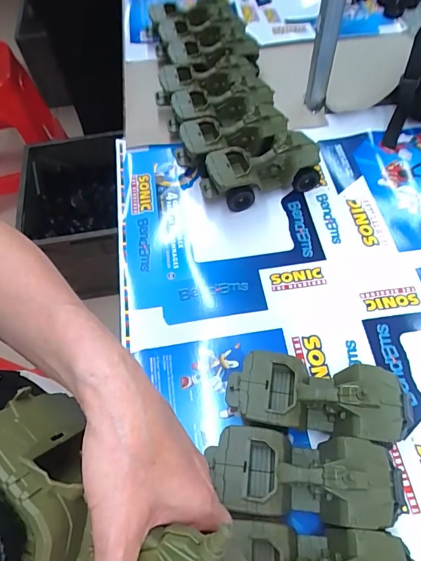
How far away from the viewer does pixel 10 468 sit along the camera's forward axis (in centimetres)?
18.6

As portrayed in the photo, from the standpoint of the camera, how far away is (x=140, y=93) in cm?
79.3

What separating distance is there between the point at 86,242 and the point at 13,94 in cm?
57.2

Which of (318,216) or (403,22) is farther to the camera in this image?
(403,22)

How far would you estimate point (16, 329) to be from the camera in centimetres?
25.1

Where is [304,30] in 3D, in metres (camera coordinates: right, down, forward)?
(0.217, -0.573, 0.925)

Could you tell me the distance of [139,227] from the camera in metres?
0.642

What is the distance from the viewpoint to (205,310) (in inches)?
22.30

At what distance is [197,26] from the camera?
0.837 metres

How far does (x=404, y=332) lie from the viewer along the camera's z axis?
0.530m

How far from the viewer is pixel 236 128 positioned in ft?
2.152

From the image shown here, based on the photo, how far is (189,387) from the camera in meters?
0.508

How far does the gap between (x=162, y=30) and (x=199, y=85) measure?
242 mm

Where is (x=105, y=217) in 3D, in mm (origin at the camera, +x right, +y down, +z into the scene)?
(-339, -205, 1307)

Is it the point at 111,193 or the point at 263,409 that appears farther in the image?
the point at 111,193

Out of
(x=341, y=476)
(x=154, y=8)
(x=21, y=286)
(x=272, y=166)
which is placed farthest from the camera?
(x=154, y=8)

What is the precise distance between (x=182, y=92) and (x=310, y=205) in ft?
0.985

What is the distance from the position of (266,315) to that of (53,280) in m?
0.347

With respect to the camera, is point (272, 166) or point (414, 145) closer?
point (272, 166)

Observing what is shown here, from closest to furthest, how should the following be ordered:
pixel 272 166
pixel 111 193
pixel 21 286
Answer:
pixel 21 286 < pixel 272 166 < pixel 111 193

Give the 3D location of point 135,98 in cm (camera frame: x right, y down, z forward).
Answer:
(-15.1, -36.4, 80.6)

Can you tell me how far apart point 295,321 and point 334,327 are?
5.2cm

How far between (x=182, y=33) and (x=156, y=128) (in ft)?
0.711
